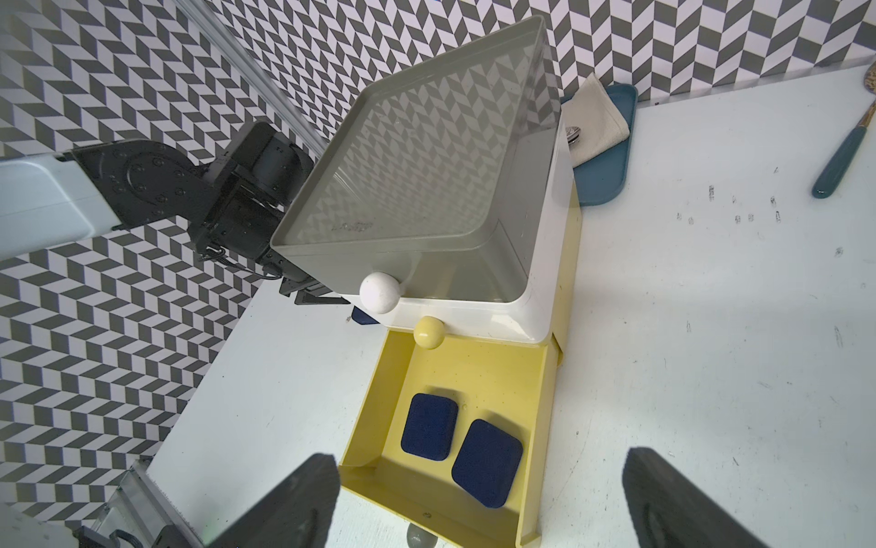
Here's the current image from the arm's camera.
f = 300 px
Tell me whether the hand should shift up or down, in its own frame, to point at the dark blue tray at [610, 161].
up

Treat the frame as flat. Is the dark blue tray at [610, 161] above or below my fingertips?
above

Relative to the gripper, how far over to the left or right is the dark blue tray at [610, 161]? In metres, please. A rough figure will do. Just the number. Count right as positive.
0.20

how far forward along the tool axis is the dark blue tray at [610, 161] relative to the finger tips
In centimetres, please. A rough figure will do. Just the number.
37

